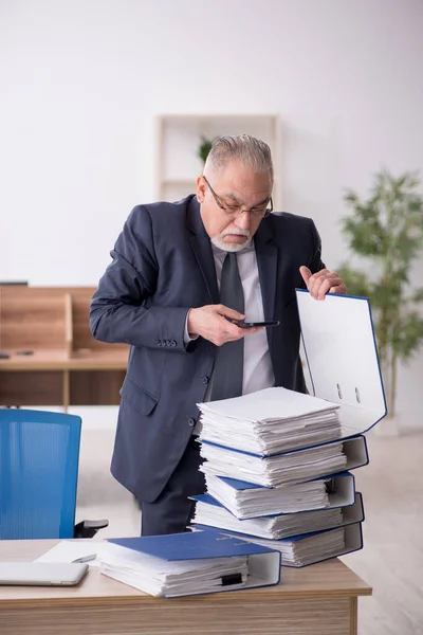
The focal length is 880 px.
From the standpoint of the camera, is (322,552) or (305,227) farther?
(305,227)

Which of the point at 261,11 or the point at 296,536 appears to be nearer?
the point at 296,536

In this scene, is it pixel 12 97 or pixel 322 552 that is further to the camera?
pixel 12 97

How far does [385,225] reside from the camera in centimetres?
722

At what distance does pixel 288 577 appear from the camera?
1741 millimetres

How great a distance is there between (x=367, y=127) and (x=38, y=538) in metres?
5.80

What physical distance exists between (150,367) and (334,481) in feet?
1.80

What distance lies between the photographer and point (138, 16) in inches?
286

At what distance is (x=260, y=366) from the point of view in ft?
7.07

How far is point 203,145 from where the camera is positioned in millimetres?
7117

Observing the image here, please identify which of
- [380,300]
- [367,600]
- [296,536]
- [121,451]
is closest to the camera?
[296,536]

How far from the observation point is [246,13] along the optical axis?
7.33 meters

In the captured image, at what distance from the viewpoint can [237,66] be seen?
24.2 feet

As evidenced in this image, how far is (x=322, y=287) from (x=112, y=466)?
74 centimetres

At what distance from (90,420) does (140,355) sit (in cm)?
533

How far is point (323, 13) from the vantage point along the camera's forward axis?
7.36 metres

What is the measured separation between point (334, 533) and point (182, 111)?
5926 millimetres

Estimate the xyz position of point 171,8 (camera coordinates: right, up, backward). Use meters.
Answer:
(-0.33, 2.56, -7.28)

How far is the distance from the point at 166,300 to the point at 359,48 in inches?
230

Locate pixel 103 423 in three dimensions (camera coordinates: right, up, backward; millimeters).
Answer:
(-919, -901, -7441)

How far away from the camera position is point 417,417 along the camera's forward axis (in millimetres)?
7582

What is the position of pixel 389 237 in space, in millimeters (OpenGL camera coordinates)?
(1403, 629, -6914)

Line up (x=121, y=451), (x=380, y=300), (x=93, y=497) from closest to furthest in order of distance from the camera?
1. (x=121, y=451)
2. (x=93, y=497)
3. (x=380, y=300)
